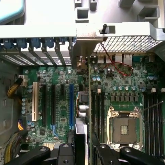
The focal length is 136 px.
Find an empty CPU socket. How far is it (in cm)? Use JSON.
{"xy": [125, 129], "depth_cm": 29.5}
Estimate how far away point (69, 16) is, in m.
0.337
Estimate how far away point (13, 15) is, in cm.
31.4
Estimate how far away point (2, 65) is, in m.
0.249
